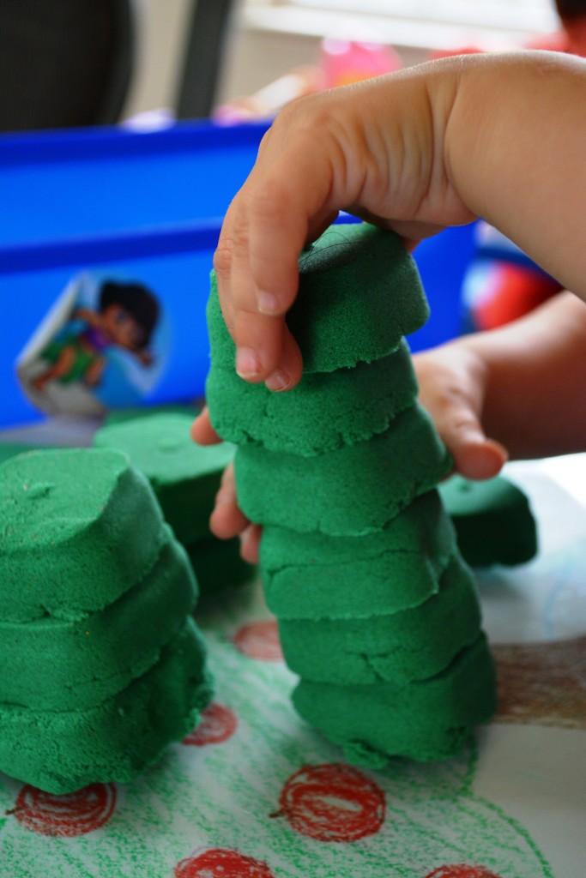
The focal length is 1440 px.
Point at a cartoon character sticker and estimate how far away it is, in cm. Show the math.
Position in the image: (94, 348)
Opposite edges: (33, 402), (154, 293)
Size in pixels = sqrt((154 - 33)^2 + (402 - 293)^2) = 163 px
True size: about 6.0 cm
Distance = focal length * true size / size in pixels = 1440 * 6.0 / 163 = 53.0 cm
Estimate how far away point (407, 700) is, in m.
0.35
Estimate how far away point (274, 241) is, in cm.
30.4
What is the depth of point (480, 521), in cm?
42.0
